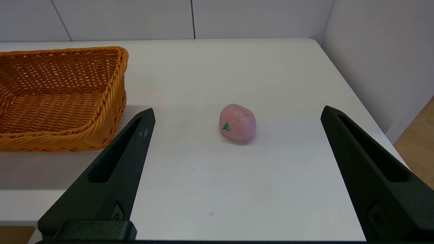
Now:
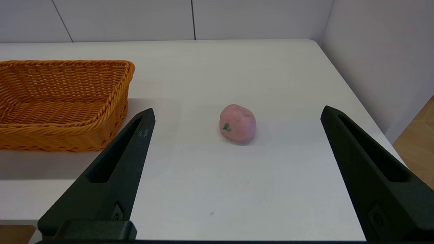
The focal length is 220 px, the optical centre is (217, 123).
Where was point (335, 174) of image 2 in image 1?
[335, 174]
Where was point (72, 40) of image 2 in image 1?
[71, 40]
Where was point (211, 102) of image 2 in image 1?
[211, 102]
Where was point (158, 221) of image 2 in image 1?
[158, 221]
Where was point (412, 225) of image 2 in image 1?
on the gripper
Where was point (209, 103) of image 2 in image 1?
[209, 103]
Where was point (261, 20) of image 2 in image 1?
[261, 19]
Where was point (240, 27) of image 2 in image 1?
[240, 26]
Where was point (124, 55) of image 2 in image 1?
hidden
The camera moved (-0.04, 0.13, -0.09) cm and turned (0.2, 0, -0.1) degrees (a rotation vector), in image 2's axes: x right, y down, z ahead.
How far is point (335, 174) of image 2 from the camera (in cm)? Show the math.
Match in image 1: (335, 174)
Lens distortion: small
Corrected for the turn = (335, 174) rotated by (-0.2, 0, 0.1) degrees = (335, 175)
Shift in y = 175 - 174 = 1 px, too small to triangulate
Depth by eye ~ 28.9 cm
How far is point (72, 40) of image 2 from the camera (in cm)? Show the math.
Match in image 1: (71, 40)
Lens distortion: small
Corrected for the turn = (71, 40) rotated by (-0.2, 0, 0.1) degrees = (71, 41)
Shift in x = 71 - 72 = -1 px, too small to triangulate
Depth by eye ~ 67.0 cm
